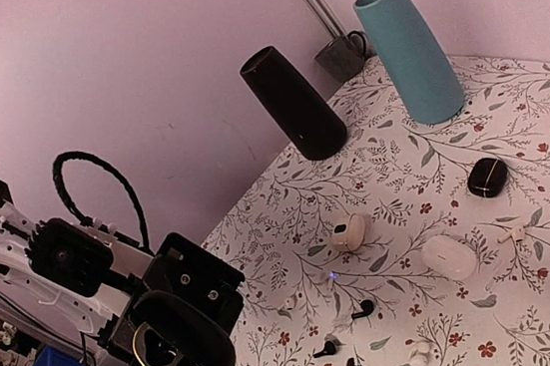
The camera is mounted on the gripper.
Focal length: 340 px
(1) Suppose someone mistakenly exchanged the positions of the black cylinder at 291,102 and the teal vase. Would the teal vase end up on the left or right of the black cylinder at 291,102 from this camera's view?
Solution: left
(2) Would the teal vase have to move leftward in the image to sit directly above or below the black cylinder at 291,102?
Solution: yes
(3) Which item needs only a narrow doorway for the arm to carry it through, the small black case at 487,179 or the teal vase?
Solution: the small black case
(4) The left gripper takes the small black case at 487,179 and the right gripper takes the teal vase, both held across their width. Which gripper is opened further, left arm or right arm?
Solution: right arm
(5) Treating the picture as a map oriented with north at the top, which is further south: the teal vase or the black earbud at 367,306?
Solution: the black earbud
